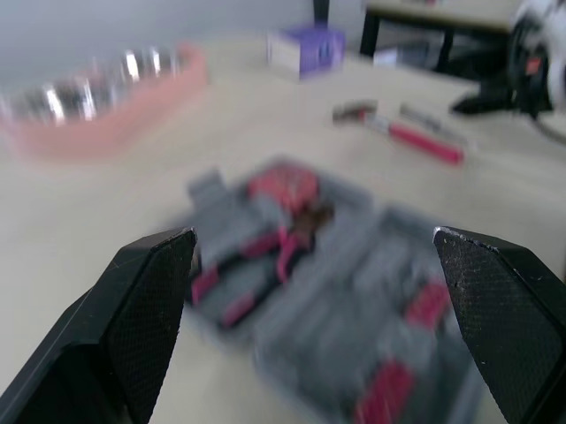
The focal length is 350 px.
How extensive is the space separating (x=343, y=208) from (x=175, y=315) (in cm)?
25.9

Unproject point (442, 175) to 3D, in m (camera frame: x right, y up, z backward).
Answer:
(0.183, 0.039, -0.398)

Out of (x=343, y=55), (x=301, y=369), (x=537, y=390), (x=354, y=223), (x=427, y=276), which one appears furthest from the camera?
(x=343, y=55)

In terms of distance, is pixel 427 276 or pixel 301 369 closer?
pixel 301 369

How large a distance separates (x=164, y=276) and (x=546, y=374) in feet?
0.25

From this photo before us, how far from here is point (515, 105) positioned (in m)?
0.39

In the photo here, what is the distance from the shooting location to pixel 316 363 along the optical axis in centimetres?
21.5

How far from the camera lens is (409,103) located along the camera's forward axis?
550 mm

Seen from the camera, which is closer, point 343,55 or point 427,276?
point 427,276

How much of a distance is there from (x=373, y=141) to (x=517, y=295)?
16.10 inches

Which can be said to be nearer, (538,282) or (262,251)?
(538,282)

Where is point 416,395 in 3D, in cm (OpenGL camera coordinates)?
(7.6, -10.6, -19.7)

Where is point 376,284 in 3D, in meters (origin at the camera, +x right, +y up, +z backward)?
(0.071, -0.057, -0.264)

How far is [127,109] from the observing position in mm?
427

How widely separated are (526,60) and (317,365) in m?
0.36

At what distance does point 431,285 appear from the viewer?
0.842ft

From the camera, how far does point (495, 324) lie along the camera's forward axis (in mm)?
73

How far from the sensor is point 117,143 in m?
0.42

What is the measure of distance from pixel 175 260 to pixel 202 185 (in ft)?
0.89

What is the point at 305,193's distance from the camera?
1.097 ft

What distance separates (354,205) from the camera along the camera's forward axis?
1.091ft

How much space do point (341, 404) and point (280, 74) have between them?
572 mm

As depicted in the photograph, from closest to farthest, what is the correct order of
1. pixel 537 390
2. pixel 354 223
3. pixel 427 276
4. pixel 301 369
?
pixel 537 390 → pixel 301 369 → pixel 427 276 → pixel 354 223
